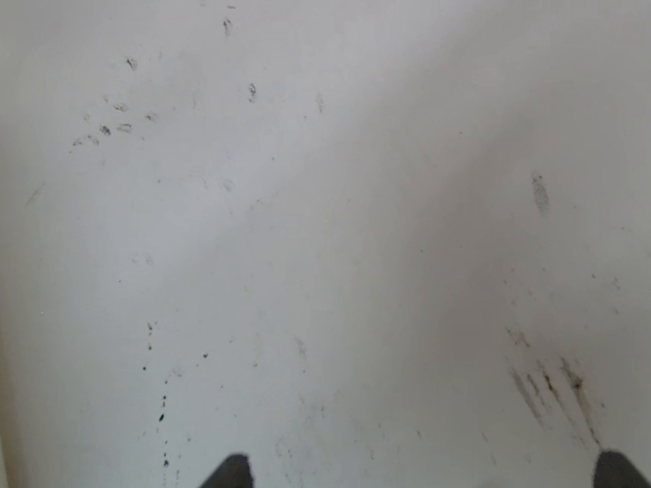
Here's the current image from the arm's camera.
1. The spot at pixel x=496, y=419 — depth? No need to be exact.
That's 0.15 m.
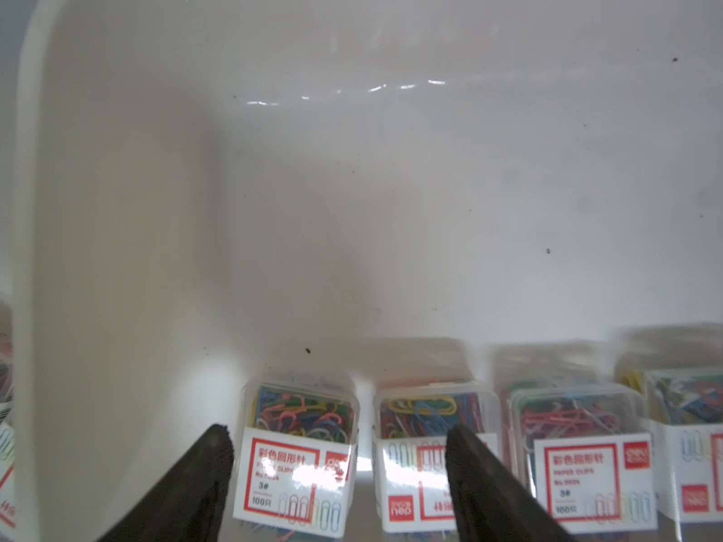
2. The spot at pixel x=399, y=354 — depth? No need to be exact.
That's 0.15 m.
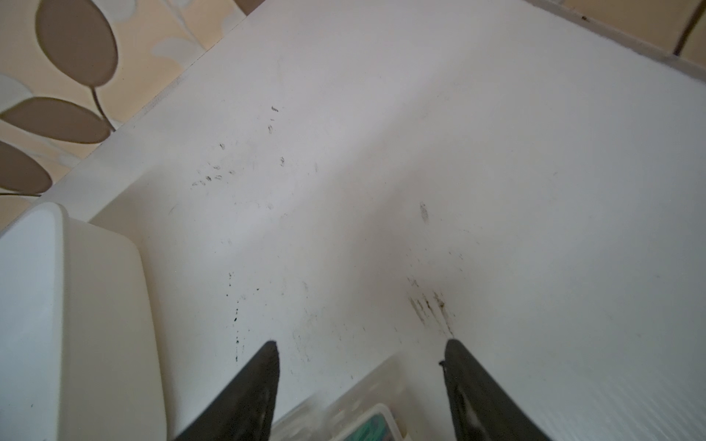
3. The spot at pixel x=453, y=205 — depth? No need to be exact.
That's 0.17 m.
